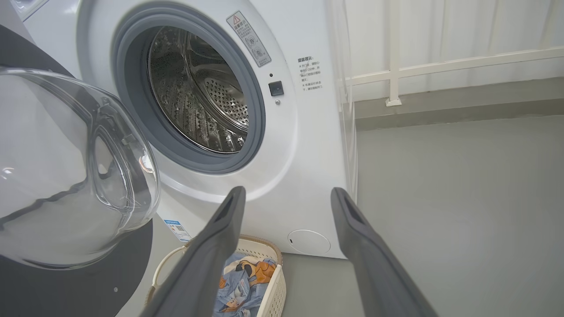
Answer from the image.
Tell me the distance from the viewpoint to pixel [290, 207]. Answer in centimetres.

Roughly 46 centimetres.

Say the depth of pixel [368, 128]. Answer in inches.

Somewhere near 40 inches.

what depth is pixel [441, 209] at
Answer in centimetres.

58 centimetres from the camera.

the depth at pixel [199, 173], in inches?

It's about 20 inches away.

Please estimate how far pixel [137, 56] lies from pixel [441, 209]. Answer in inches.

Straight line: 32 inches.

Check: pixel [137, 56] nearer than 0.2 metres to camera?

no

